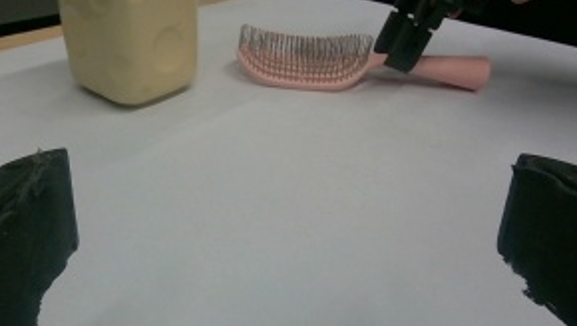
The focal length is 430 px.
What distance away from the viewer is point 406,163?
0.963 feet

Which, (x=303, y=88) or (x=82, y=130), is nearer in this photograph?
(x=82, y=130)

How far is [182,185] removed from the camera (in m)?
0.247

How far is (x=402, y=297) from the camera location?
0.660 ft

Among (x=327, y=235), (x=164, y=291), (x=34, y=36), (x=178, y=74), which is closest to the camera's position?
(x=164, y=291)

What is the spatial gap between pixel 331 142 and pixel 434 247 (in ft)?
0.348

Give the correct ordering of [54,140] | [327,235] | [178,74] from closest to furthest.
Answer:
[327,235] → [54,140] → [178,74]

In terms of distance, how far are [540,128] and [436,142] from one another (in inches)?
3.92

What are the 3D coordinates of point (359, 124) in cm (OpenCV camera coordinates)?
(5.3, -3.0, 33.4)

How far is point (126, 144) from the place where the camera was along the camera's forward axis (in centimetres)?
27.5

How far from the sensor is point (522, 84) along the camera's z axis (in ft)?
1.426

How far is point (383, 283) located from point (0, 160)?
22.8 cm

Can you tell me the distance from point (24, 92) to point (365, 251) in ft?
0.925

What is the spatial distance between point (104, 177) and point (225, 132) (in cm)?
9.1

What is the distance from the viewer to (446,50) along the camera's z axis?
50.0 centimetres

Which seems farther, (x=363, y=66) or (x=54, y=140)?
(x=363, y=66)

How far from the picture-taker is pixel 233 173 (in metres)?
0.263

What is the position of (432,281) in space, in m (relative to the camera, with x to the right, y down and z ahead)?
(0.067, 0.055, 0.211)

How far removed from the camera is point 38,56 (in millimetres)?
381

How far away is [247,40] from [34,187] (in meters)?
0.330

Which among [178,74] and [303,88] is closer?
[178,74]

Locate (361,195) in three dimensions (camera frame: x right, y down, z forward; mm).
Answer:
(42, 19, 259)

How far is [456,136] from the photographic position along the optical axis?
0.335 meters
